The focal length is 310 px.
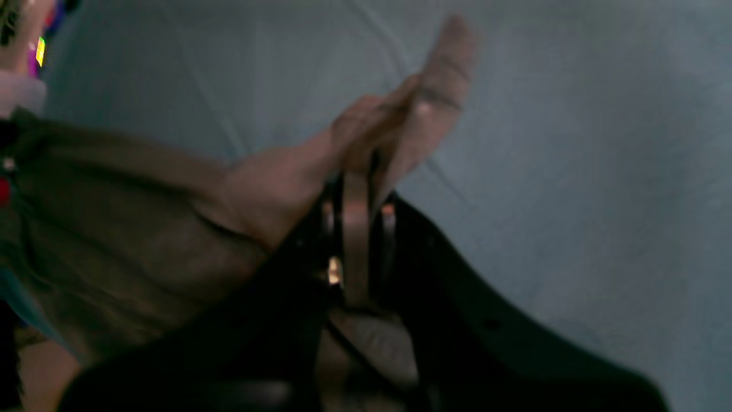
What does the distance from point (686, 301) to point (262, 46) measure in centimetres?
32.6

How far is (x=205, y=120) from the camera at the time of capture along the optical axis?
282mm

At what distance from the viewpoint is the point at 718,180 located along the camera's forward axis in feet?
0.479

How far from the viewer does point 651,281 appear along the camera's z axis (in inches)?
5.95

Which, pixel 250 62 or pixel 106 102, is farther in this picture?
pixel 106 102

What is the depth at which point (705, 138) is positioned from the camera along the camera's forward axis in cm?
15.0

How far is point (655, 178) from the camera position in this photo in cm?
15.6

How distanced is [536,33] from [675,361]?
7.32 inches

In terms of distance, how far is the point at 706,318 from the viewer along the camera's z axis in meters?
0.142

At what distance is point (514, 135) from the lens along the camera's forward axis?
183mm

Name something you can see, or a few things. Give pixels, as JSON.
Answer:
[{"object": "T-shirt", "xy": [132, 229]}]

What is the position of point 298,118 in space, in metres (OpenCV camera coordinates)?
(-0.053, -0.068, 0.243)

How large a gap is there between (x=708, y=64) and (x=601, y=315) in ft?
0.447

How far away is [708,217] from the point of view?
146mm

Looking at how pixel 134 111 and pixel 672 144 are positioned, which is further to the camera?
pixel 134 111

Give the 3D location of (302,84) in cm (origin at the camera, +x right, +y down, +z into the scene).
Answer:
(-5.1, -9.6, 24.6)

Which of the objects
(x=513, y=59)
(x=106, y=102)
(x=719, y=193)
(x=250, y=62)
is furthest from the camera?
(x=106, y=102)

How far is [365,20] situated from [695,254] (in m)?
0.240
